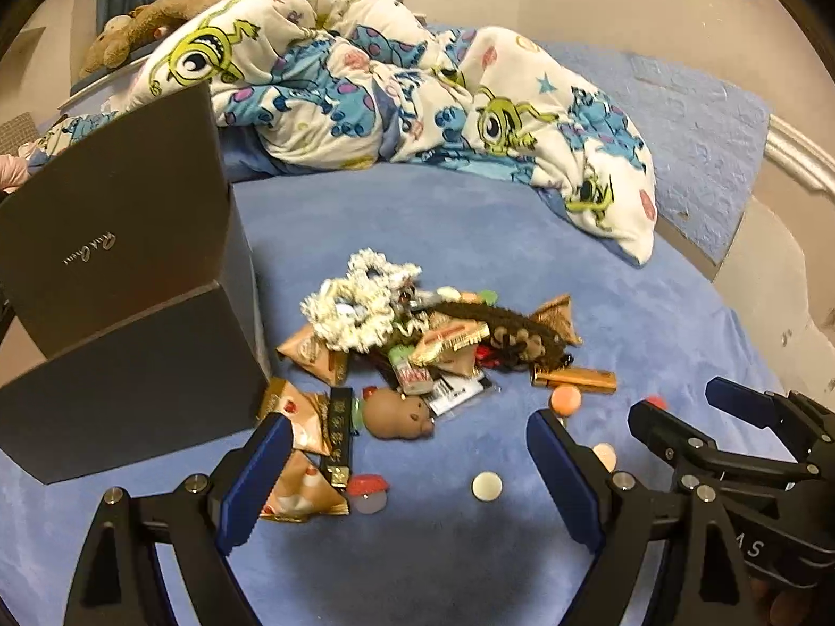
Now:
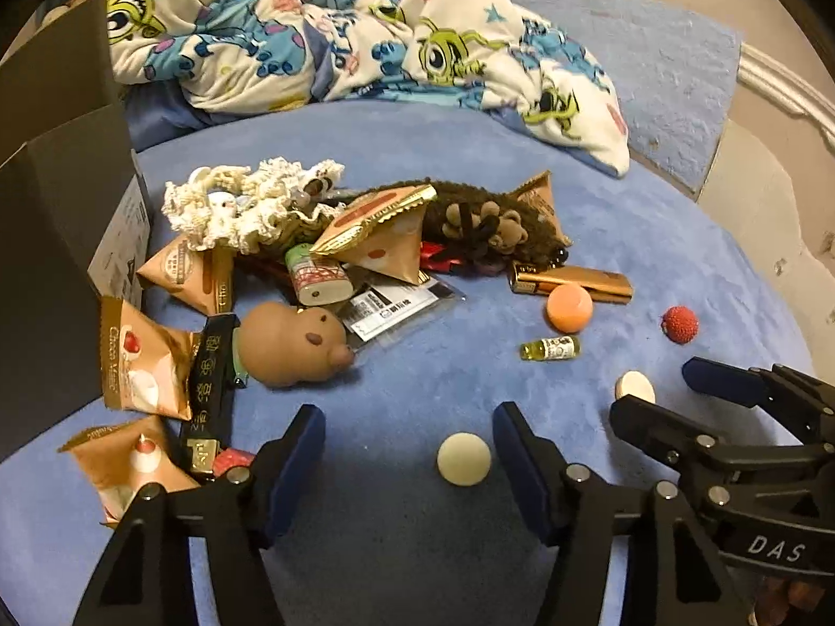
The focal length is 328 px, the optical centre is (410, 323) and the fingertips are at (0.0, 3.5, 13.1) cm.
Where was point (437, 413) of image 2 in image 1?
[475, 460]
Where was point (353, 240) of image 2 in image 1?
[437, 356]
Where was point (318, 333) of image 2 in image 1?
[416, 414]
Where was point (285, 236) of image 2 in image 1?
[390, 342]
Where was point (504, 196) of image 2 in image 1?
[535, 318]
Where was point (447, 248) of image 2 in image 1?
[493, 353]
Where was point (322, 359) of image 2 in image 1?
[417, 428]
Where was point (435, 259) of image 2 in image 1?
[484, 360]
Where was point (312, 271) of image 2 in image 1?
[410, 372]
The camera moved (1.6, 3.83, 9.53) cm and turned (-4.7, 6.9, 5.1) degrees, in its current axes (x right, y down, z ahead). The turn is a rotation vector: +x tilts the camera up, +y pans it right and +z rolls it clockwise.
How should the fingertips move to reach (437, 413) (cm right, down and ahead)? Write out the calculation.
In image 1: (475, 460)
Lens distortion: too large to triangulate
Estimated depth ~ 12.4 cm
Right of the camera = (x - centre x) * depth / focal length = (437 - 410) * 12.4 / 328 = 1.0 cm
Down from the camera = (y - centre y) * depth / focal length = (413 - 323) * 12.4 / 328 = 3.4 cm
Offset = (right, down, depth) - fingertips = (1.0, 3.4, 12.4) - (0.0, 3.5, 13.1) = (1.0, -0.1, -0.7) cm
Would the fingertips close on that exact spot? yes
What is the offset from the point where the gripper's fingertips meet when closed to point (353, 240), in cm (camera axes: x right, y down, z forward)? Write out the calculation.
In image 1: (437, 356)
Lens distortion: small
Corrected for the turn = (437, 356) rotated by (4.7, -6.9, -5.1) degrees = (399, 328)
Parallax in y = 328 - 240 = 88 px
Pixels from centre = 328 - 323 = 5 px
Depth = (focal length * move down - pixels from centre * move ahead) / parallax = (328 * 3.83 - 5 * 9.53) / 88 = (1256.24 - 47.65) / 88 = 1208.59 / 88 = 13.7 cm
Right of the camera = (x - centre x) * depth / focal length = (353 - 410) * 13.7 / 328 = -2.4 cm
Down from the camera = (y - centre y) * depth / focal length = (240 - 323) * 13.7 / 328 = -3.5 cm
Offset = (right, down, depth) - fingertips = (-2.4, -3.5, 13.7) - (0.0, 3.5, 13.1) = (-2.4, -7.0, 0.6) cm
Would the fingertips close on that exact spot? no
